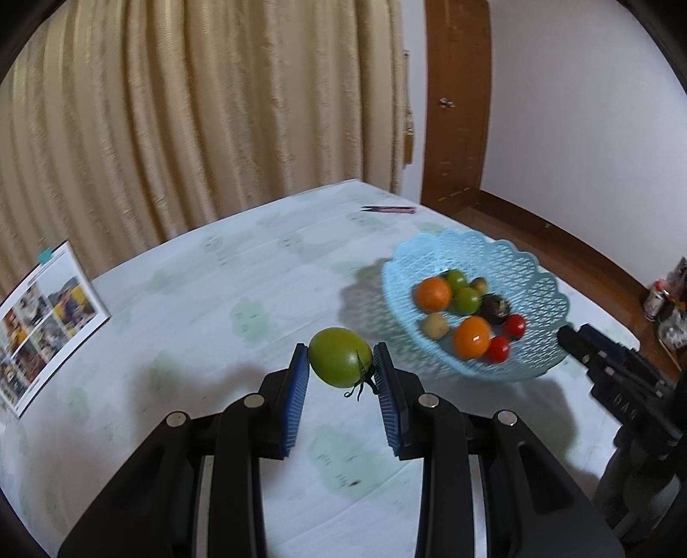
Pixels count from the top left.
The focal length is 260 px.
Query: Which one's further back, the green tomato at (340, 357) or point (304, 162)?
[A] point (304, 162) [B] the green tomato at (340, 357)
Result: [A] point (304, 162)
Query: What's the range from the camera to point (548, 170)?
[A] 481.9 centimetres [B] 158.4 centimetres [C] 276.3 centimetres [D] 840.4 centimetres
Result: [B] 158.4 centimetres
Query: Is the distance from the camera to point (519, 316) greater than the distance to point (329, 471)?
[A] Yes [B] No
Result: [A] Yes
Query: how far away is point (431, 252) from the camera in this shot
[A] 31.5 centimetres [B] 22.0 centimetres [C] 45.2 centimetres
Result: [A] 31.5 centimetres
Query: Work out how far point (384, 236) is from the camera's viewpoint.
[A] 41.6 centimetres [B] 23.4 centimetres
Result: [A] 41.6 centimetres
